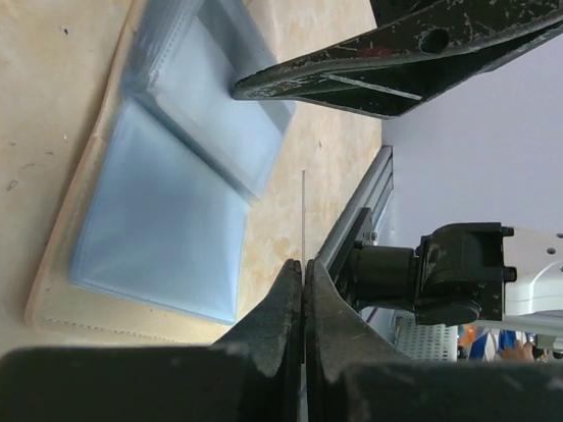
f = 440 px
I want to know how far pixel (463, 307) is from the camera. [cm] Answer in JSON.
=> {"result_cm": 36.5}
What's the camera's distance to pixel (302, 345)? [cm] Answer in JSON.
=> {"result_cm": 8.3}
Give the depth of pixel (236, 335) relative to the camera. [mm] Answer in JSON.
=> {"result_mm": 84}
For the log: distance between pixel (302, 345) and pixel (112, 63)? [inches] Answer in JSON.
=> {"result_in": 4.6}
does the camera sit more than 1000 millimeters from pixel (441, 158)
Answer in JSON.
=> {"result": false}
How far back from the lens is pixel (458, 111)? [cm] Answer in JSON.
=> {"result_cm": 64.5}
